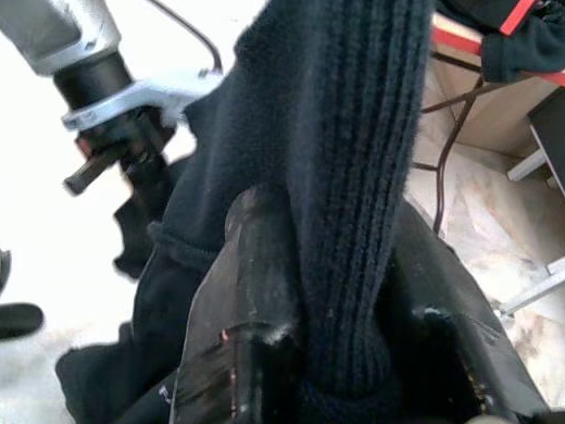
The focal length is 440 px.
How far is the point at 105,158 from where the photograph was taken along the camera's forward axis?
0.942ft

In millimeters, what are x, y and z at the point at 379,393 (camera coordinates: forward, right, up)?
(61, 14, -25)

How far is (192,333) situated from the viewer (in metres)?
0.062

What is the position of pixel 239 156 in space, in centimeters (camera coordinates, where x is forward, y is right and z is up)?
(10.9, -1.1, 1.4)

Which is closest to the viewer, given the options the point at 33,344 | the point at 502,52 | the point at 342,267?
the point at 342,267

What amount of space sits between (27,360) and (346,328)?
90.3 centimetres

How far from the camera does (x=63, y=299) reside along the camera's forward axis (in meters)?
0.853

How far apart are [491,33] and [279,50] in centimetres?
56.9

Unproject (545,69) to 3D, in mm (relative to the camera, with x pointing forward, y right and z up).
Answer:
(560, 343, 186)

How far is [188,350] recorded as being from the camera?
0.060 m

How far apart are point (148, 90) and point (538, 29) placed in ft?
1.568

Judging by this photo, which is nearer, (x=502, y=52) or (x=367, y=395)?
(x=367, y=395)

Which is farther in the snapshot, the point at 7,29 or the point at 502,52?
the point at 502,52

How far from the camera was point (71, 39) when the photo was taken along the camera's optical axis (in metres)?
0.263

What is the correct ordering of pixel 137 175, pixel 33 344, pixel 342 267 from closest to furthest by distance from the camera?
pixel 342 267
pixel 137 175
pixel 33 344

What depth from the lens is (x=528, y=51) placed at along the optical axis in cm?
52.8

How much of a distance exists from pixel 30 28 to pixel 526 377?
0.296 meters

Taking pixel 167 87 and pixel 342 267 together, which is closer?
pixel 342 267

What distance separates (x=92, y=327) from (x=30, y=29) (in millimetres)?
713

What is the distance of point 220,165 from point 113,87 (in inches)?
8.01

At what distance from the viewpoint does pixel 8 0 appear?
24.3 cm

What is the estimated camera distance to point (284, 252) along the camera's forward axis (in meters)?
0.064

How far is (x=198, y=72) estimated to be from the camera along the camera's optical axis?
0.300 m
